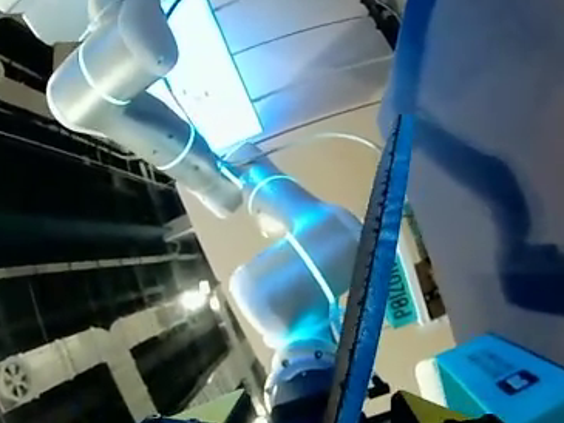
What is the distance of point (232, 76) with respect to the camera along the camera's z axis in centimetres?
180.0

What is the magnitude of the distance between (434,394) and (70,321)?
413.4cm

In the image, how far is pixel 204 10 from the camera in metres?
1.60

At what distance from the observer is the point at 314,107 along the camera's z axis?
2.18 m

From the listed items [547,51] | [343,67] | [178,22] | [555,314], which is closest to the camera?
[547,51]

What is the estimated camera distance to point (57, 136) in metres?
4.05

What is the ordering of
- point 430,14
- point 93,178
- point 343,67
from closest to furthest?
point 430,14 → point 343,67 → point 93,178

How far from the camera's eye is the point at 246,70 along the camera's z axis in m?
2.31

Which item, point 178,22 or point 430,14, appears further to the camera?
point 178,22

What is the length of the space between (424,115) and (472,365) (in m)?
0.50

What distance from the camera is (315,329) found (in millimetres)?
351

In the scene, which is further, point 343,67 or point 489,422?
point 343,67

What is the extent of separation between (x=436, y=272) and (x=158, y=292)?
5038mm

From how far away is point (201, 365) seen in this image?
5.40 m

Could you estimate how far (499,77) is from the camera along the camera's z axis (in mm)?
319

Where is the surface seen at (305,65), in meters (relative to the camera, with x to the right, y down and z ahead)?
(0.141, -1.095, 2.263)

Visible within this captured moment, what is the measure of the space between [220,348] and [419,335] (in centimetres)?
480.0

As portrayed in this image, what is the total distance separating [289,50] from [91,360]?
13.630ft

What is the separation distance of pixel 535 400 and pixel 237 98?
1929mm

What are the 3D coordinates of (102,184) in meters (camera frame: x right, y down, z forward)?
(-2.914, -0.549, 4.757)

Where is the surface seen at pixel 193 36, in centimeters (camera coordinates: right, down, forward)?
(-53.6, -104.5, 168.2)

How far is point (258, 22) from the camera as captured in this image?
2325mm

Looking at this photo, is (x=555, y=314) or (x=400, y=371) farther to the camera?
(x=400, y=371)
